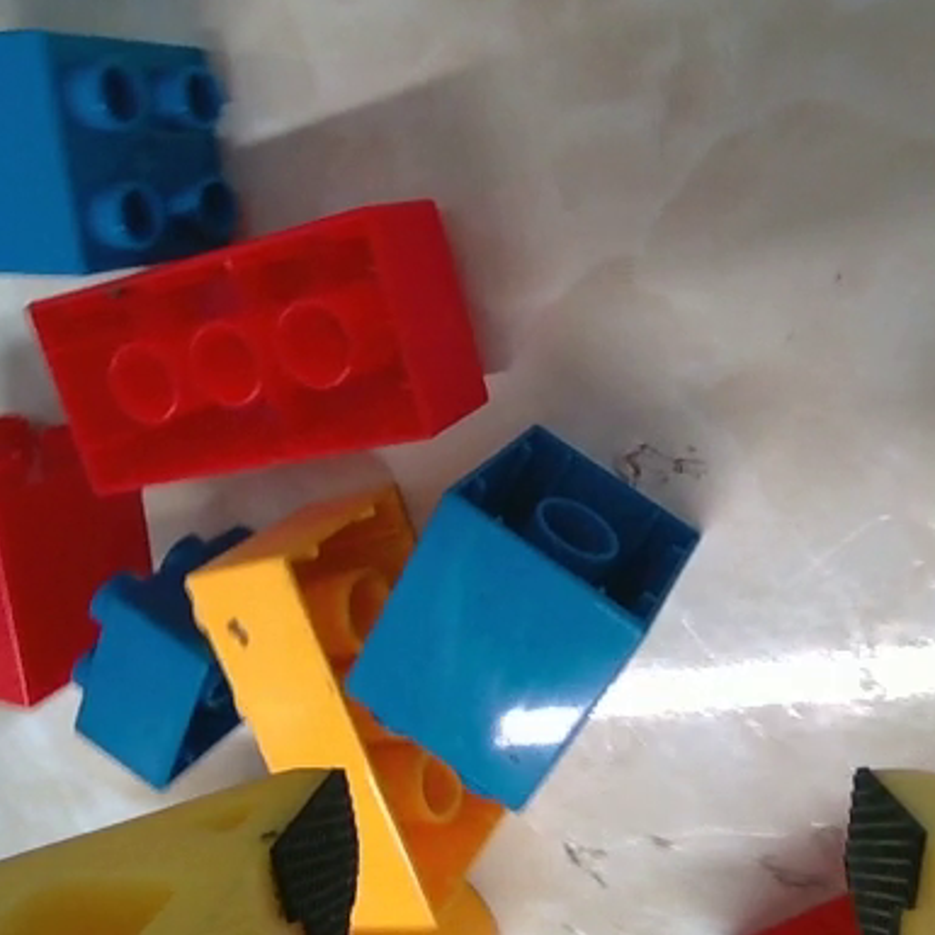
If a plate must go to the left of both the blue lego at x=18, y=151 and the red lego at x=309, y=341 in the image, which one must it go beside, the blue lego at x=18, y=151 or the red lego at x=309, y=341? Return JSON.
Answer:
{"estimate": "the blue lego"}
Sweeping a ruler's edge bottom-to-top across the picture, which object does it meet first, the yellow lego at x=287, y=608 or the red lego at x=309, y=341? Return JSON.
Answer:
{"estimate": "the yellow lego"}
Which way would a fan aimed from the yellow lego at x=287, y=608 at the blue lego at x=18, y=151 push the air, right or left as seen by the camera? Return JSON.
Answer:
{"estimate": "left"}
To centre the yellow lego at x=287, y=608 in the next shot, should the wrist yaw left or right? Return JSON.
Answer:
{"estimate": "left"}
